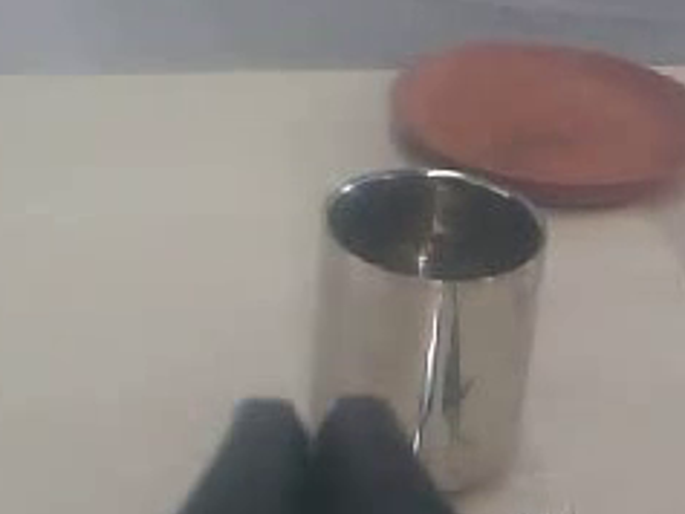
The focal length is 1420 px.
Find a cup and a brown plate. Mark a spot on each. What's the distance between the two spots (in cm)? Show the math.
Cup: at (434, 316), depth ≈ 39.8 cm
Brown plate: at (550, 119), depth ≈ 69.5 cm
Gap in the image plane ≈ 10.1 cm
Depth gap = 69.5 - 39.8 = 29.7 cm
Total distance = √(gap in the image plane² + depth gap²) = √(10.1² + 29.7²) = 31.4 cm
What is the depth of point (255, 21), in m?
1.112
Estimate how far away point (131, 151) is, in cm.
64.4
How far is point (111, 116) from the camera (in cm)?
67.7
